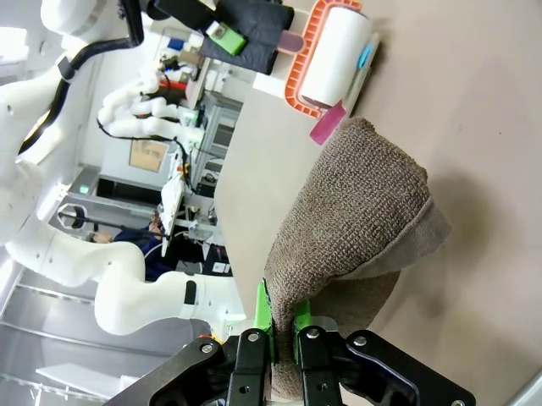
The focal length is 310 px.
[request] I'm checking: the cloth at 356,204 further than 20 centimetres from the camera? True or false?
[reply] false
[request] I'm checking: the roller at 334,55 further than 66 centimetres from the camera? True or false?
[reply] false
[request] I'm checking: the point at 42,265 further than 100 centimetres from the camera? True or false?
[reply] false
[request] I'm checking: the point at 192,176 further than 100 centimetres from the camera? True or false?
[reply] true
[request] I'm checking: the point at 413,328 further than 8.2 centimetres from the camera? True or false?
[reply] true
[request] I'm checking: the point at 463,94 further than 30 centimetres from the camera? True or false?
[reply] false
